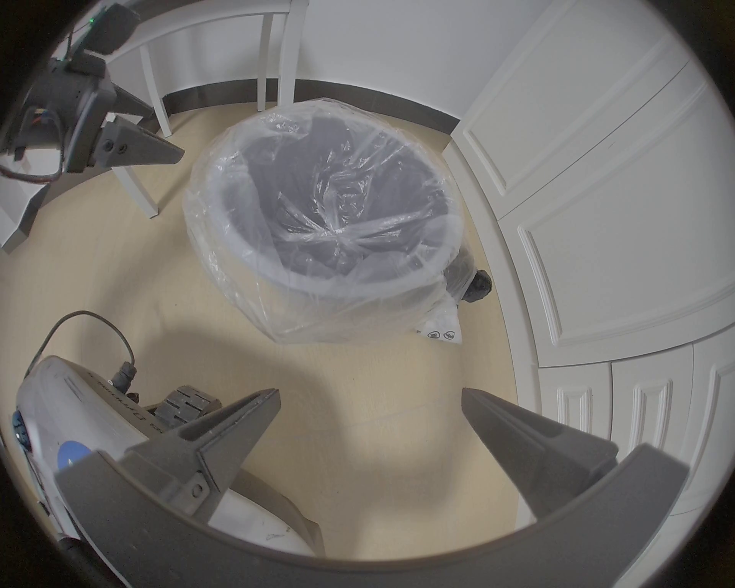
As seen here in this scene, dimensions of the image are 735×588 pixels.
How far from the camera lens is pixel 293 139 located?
0.172m

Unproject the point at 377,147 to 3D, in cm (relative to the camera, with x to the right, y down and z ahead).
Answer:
(1.2, -17.8, 20.2)

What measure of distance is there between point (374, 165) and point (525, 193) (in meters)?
0.428

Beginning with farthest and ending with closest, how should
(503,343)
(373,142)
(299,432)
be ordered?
(503,343) > (299,432) > (373,142)

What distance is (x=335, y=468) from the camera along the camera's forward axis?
0.283 metres

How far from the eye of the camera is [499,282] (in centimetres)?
50.8

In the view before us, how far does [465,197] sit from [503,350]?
1.642 feet

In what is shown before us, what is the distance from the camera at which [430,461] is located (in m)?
0.333

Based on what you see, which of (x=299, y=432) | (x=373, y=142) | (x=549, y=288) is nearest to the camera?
(x=373, y=142)

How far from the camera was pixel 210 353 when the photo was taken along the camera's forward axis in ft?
0.909

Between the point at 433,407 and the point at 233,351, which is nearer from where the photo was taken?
the point at 233,351

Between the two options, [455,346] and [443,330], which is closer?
[443,330]

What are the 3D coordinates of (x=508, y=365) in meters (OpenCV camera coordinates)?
(0.394, 0.190, 0.465)

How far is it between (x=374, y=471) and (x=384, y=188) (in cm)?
46.9

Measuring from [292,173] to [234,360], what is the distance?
11.80 inches

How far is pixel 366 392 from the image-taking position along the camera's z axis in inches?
13.42

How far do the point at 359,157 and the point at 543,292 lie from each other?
48.0cm

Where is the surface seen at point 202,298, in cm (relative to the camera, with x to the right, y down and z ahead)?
(-30.2, 0.2, 29.7)

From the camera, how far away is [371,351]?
0.365 m

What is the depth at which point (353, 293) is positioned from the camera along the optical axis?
0.426 ft

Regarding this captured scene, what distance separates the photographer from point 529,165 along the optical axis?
0.344 m

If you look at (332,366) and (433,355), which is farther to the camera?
(433,355)

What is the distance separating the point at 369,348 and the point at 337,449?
196mm
